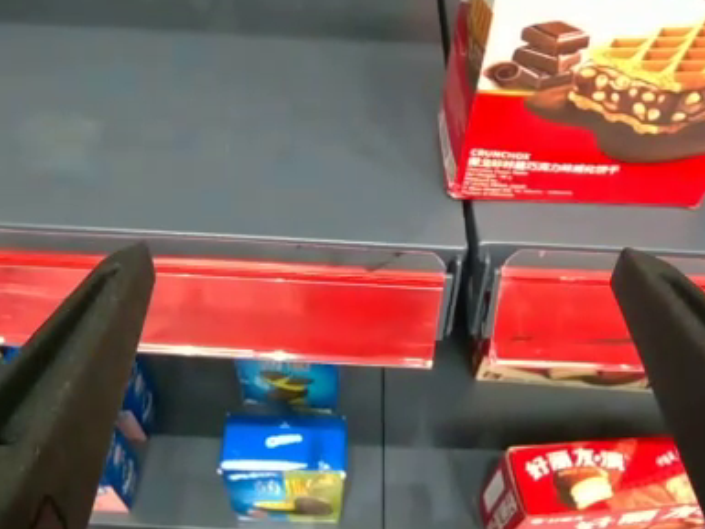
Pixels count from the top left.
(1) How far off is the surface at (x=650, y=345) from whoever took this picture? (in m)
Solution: Somewhere near 0.109m.
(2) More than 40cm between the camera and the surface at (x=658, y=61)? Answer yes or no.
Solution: no
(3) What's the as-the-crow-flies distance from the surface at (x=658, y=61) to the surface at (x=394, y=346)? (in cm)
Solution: My estimate is 13.2cm.
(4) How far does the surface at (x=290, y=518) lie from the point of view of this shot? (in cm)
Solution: Approximately 53.3cm.
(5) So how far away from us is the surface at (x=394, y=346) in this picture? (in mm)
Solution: Estimated at 235mm.
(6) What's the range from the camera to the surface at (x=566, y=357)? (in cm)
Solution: 23.6cm from the camera.
